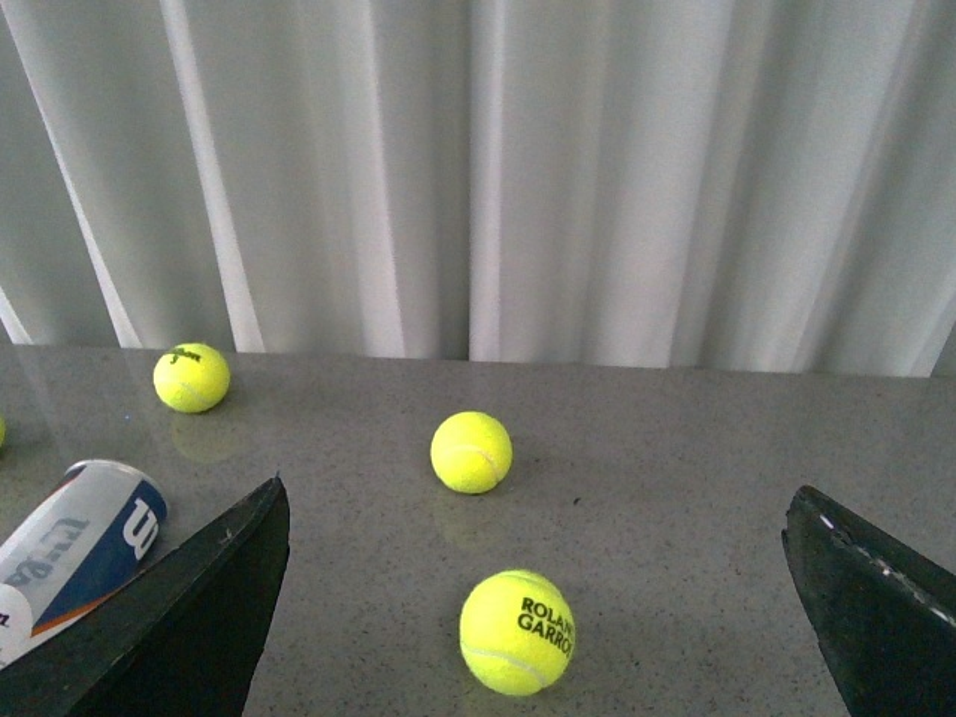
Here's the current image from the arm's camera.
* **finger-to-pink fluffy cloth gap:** No pink fluffy cloth visible
